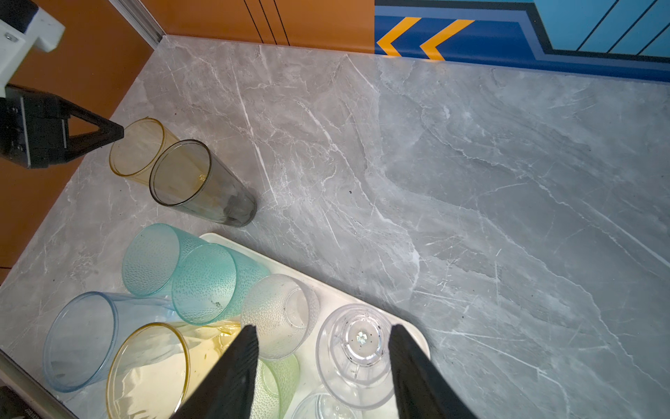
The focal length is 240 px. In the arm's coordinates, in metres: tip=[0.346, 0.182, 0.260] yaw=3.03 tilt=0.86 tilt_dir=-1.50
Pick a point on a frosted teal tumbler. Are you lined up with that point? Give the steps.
Frosted teal tumbler: pixel (215, 277)
Where the gripper would land if it went straight down: (362, 310)
Offset right in the image ~ -0.147 m
Offset up in the image ~ 0.035 m
Image right, in the arm's axes = (cos(yaw), sin(yaw)) = (cos(3.03), sin(3.03)) = (-0.994, 0.111)
Image up, in the arm's axes = (-sin(yaw), cos(yaw)) = (-0.111, -0.994)
Move = offset right * image right + offset up * image up = -0.147 * (-0.994, 0.111) + 0.035 * (-0.111, -0.994) = (0.142, -0.051) m
New position = tip + move = (0.346, 0.182) + (0.142, -0.051) = (0.488, 0.131) m
Distance to move = sqrt(0.142**2 + (-0.051)**2) = 0.151 m
Lined up (within 0.02 m)? 0.151 >= 0.02, so no
